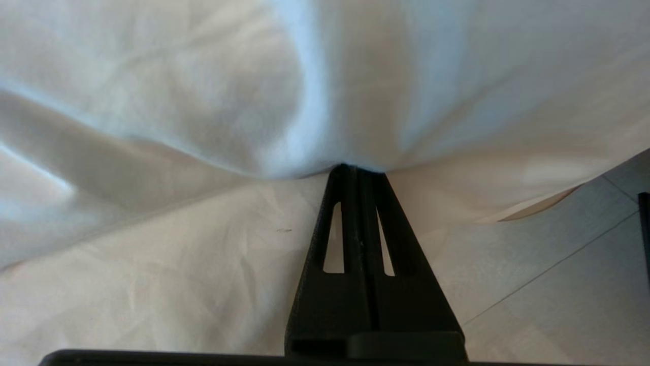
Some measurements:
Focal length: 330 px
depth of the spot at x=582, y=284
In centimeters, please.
51.0 centimeters

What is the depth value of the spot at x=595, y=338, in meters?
0.502 meters

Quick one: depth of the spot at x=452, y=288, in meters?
0.625 meters

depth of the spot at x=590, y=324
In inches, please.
19.9 inches

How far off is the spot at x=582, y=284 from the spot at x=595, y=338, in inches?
3.2 inches

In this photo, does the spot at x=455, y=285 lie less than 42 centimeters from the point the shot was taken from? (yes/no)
No

